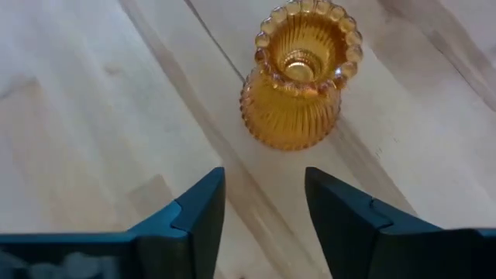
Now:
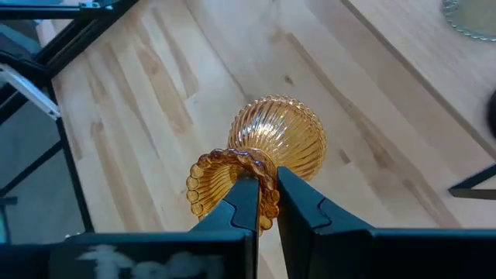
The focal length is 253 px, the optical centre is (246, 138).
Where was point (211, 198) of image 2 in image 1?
moved
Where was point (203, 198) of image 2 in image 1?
moved
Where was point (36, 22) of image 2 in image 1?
out of view
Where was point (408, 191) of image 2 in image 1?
[437, 52]
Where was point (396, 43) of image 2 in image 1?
out of view
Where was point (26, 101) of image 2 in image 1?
out of view
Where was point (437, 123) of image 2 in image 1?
out of view
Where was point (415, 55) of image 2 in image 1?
out of view
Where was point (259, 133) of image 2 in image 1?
moved
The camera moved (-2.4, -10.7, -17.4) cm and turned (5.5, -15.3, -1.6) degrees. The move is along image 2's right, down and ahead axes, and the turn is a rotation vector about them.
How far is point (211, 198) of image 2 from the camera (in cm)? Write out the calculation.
Same point in image 1: it moved, so can't triangulate
Depth by eye ≈ 11.2 cm
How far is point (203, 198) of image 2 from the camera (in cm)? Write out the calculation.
Same point in image 1: it moved, so can't triangulate
Depth by eye ≈ 11.1 cm
